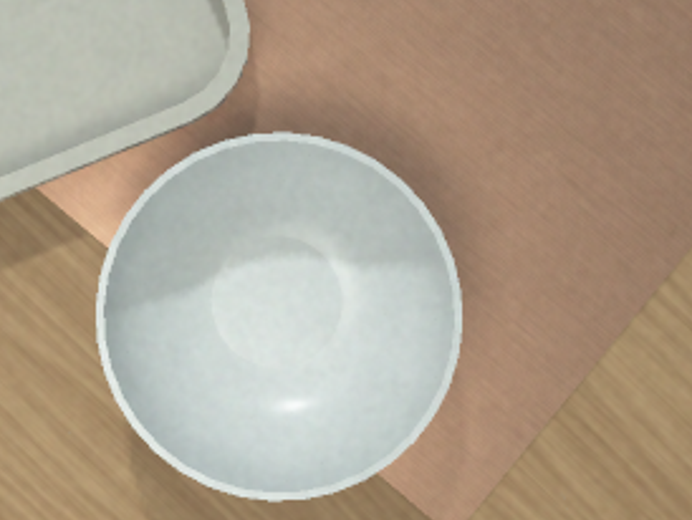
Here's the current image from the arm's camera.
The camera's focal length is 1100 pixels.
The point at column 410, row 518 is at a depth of 48 cm.
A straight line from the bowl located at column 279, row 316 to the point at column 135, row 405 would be 7 cm long.
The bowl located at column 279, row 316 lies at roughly 46 cm from the camera.
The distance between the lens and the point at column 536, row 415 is 48 cm.
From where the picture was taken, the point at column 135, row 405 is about 42 cm away.
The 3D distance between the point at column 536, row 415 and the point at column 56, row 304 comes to 21 cm.
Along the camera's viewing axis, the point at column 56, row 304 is 46 cm out.
